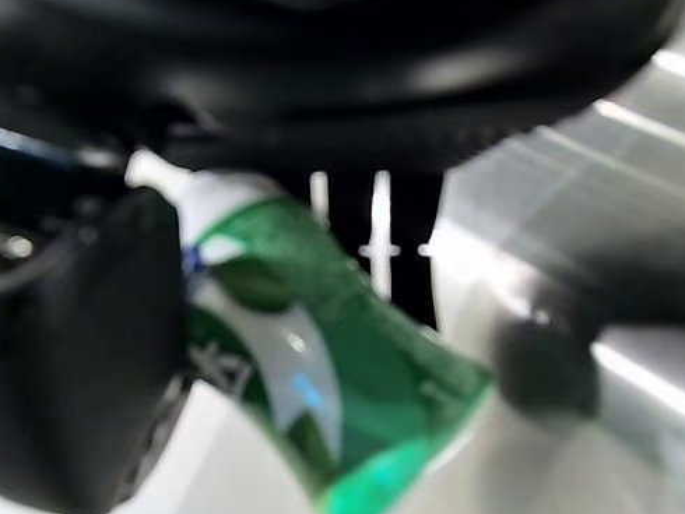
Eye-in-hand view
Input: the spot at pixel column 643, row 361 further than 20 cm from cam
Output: nope
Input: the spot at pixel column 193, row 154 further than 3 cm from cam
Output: yep
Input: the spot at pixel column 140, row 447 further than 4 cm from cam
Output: yep
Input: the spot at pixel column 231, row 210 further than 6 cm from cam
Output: yep
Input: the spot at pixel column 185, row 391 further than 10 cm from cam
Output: nope
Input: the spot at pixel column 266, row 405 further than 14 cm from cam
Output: nope
